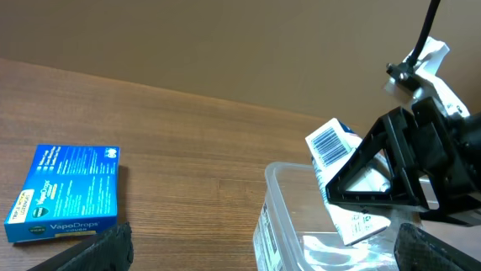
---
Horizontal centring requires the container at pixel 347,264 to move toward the left.
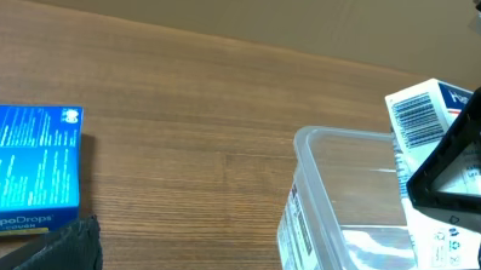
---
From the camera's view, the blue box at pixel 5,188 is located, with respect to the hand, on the left.
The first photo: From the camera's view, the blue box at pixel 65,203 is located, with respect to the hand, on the left.
